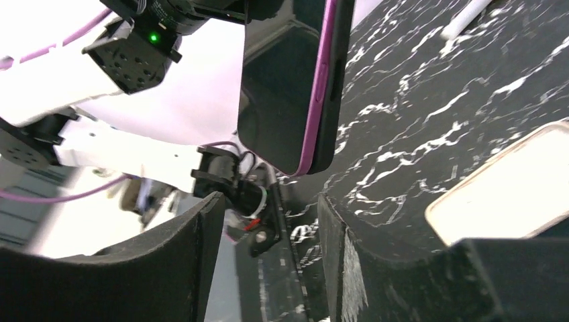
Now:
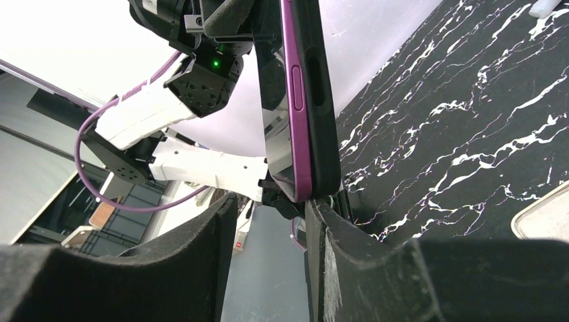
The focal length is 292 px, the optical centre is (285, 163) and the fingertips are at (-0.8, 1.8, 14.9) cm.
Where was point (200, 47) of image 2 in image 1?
[143, 14]
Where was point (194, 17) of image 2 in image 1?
out of view
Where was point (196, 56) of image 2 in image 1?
[134, 22]
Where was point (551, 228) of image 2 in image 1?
[452, 216]
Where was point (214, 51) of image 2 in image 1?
[155, 23]
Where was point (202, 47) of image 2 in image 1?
[144, 14]
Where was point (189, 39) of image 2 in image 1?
[132, 1]
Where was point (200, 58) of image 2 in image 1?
[138, 26]
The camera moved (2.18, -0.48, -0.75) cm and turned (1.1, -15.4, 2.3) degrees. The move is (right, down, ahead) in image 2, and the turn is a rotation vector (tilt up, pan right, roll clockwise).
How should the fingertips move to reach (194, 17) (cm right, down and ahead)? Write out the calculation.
Match in image 1: out of view, so can't triangulate
Depth by eye ≈ 19.3 cm
Right of the camera ≈ -6.1 cm
Down from the camera ≈ -9.8 cm
From the fingertips = (right, down, depth) - fingertips = (-6.1, -9.8, 19.3) - (-0.8, 1.8, 14.9) = (-5.3, -11.6, 4.4) cm
If I closed now, would that point be between the fingertips? no
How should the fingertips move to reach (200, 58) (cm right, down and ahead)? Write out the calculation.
Match in image 1: (138, 26)
Lens distortion: small, but the shift is too small to rely on once the turn is undone
Depth by eye ≈ 29.3 cm
Right of the camera ≈ -8.5 cm
Down from the camera ≈ -10.7 cm
From the fingertips = (right, down, depth) - fingertips = (-8.5, -10.7, 29.3) - (-0.8, 1.8, 14.9) = (-7.7, -12.5, 14.4) cm
If I closed now, would that point be between the fingertips? no
